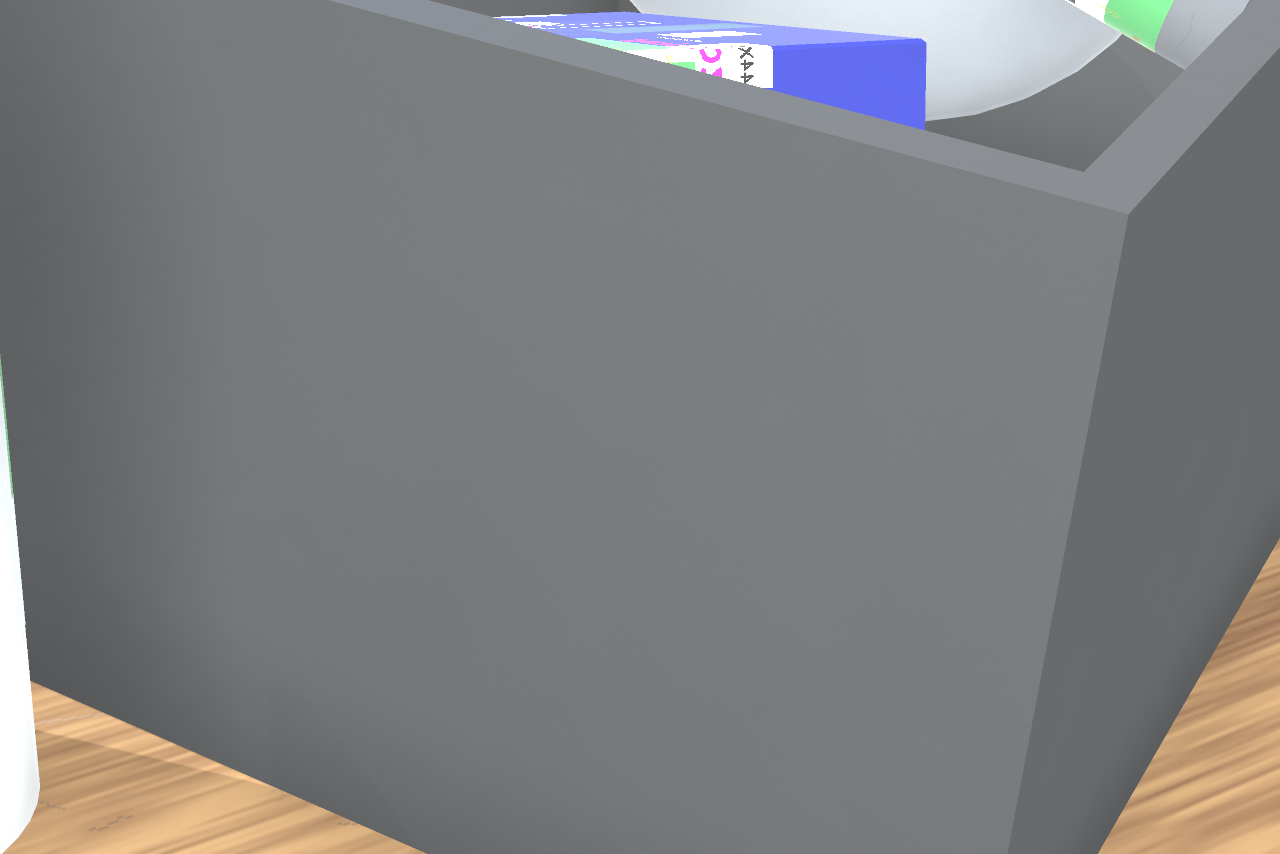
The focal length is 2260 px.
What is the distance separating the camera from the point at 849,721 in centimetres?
37.6

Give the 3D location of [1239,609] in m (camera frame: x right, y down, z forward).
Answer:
(0.141, 0.043, 0.534)

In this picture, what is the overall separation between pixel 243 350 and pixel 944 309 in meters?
0.138

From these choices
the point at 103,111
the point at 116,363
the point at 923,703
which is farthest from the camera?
the point at 116,363

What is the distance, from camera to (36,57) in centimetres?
40.2

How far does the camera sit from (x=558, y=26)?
48.9cm

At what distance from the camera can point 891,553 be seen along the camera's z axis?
0.357 m

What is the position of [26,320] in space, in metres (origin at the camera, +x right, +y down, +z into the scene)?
(-0.118, -0.020, 0.434)

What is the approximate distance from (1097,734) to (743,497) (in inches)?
3.67

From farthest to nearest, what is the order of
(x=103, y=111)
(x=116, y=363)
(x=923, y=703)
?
(x=116, y=363) > (x=103, y=111) > (x=923, y=703)

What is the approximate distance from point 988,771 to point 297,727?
0.483ft

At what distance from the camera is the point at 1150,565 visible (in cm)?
41.1

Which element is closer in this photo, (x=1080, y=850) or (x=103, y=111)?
(x=103, y=111)

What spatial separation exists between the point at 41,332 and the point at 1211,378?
0.720 ft

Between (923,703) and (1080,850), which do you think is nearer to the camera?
(923,703)

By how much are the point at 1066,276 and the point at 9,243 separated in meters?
0.208

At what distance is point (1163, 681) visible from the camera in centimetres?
46.5

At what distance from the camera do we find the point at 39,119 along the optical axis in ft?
1.341

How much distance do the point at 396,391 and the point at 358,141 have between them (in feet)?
0.150

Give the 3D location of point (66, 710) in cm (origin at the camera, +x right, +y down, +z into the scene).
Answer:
(-12.0, 5.9, 47.5)

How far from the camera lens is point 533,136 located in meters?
0.357

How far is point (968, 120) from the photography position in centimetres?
75.4

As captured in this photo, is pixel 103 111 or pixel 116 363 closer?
pixel 103 111
